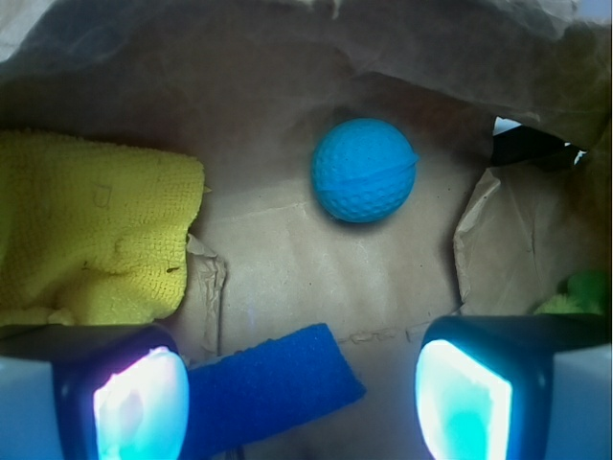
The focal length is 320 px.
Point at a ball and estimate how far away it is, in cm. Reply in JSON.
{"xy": [362, 168], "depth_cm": 10.8}
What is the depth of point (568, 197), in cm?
13.7
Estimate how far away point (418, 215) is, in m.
0.14
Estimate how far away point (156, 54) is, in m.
0.08
